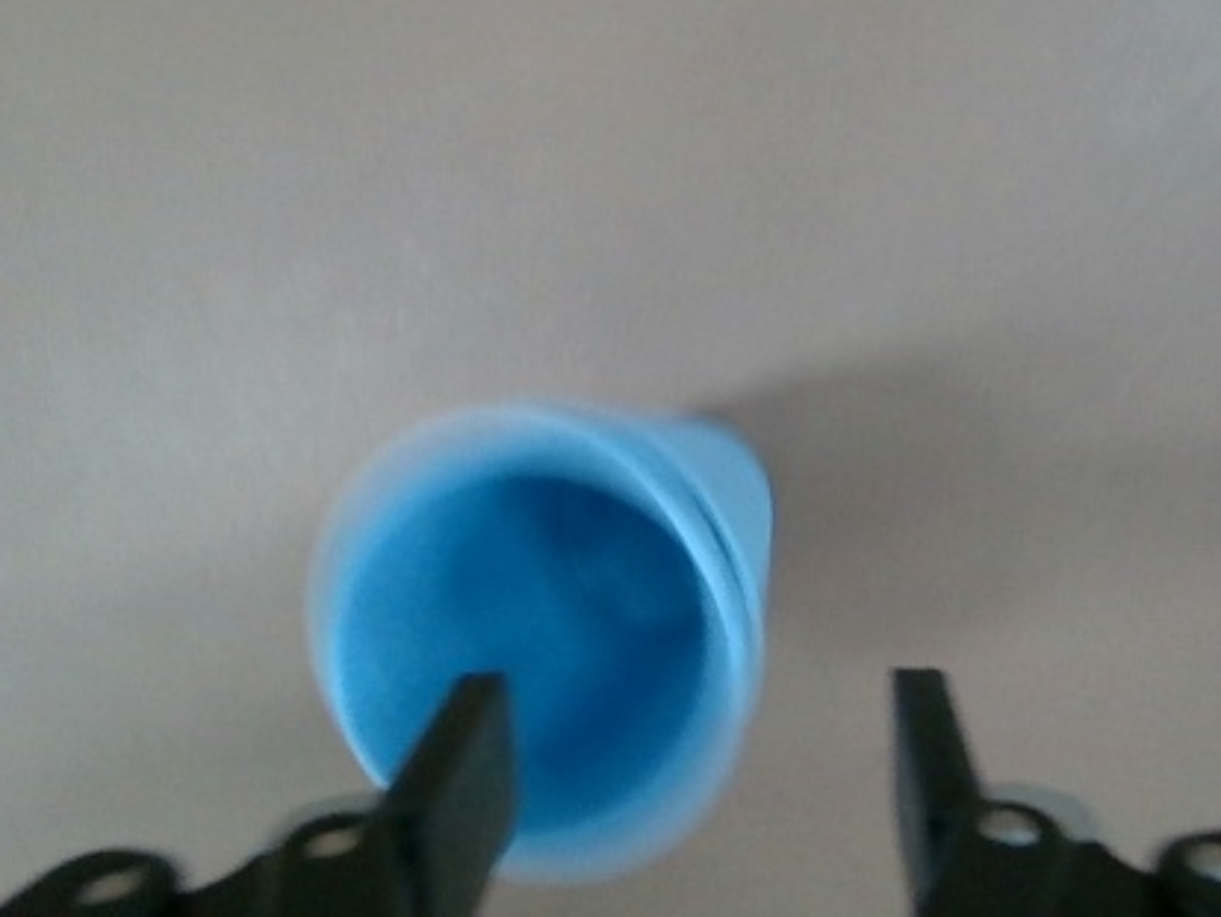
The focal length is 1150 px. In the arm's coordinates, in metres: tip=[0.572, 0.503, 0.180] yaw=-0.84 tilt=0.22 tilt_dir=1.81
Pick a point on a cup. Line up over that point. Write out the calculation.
Cup: at (573, 552)
Spot straight below the gripper: (844, 507)
Gap right in the picture ≈ -0.068 m
Gap up in the picture ≈ -0.007 m
Picture right, in the arm's axes = (cos(yaw), sin(yaw)) = (cos(-0.84), sin(-0.84)) = (0.667, -0.745)
Picture up, in the arm's axes = (-sin(yaw), cos(yaw)) = (0.745, 0.667)
Move = gap right · picture right + gap up · picture up = -0.068 · (0.667, -0.745) + (-0.007) · (0.745, 0.667) = (-0.051, 0.046) m
New position = tip + move = (0.572, 0.503) + (-0.051, 0.046) = (0.521, 0.549) m
Length of the move = √((-0.051)² + 0.046²) = 0.069 m
Already lined up (within 0.02 m)? 0.069 ≥ 0.02, so no
